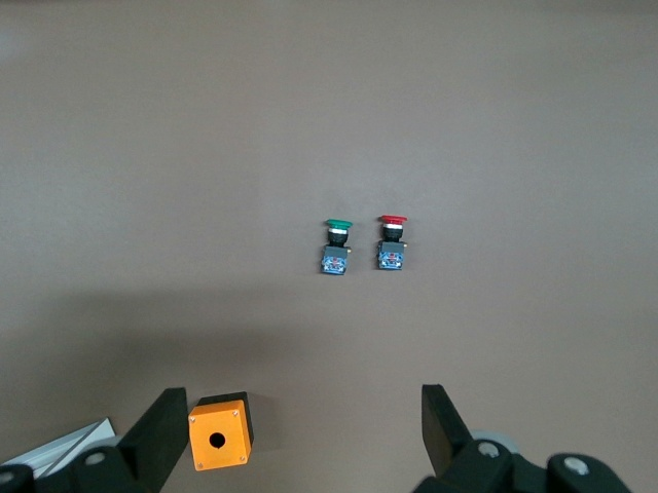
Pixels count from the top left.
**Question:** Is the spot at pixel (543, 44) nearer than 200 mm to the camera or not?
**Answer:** no

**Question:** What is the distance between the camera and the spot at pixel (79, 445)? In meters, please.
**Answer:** I'd say 0.516 m.

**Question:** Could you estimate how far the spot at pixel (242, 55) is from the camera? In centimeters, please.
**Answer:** Estimated at 58.0 cm.

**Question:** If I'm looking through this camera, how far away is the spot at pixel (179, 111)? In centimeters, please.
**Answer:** Roughly 58.3 cm.

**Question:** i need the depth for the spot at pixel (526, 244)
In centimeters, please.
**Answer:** That's 60.8 cm.

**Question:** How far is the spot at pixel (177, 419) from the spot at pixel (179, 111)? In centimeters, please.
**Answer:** Straight line: 54.1 cm.

